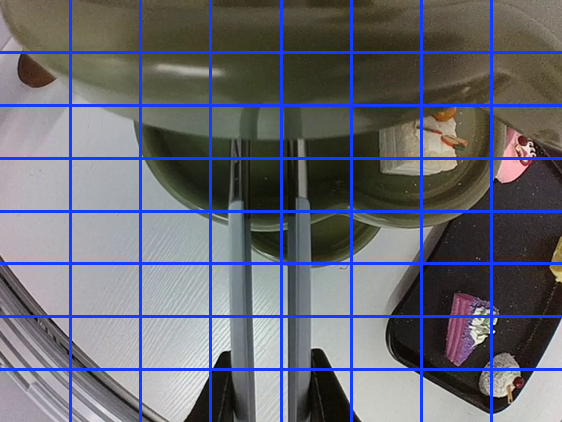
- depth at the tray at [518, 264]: 0.278 metres.
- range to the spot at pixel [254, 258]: 0.274 metres.
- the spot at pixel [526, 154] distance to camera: 0.232 metres.
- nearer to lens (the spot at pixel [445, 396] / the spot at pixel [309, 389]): The spot at pixel [309, 389].
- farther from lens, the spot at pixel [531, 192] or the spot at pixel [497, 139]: The spot at pixel [531, 192].
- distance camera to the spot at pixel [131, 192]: 0.278 metres.
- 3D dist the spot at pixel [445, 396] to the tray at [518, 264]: 0.179 metres.
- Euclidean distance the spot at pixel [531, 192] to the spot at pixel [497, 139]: 0.243 metres.
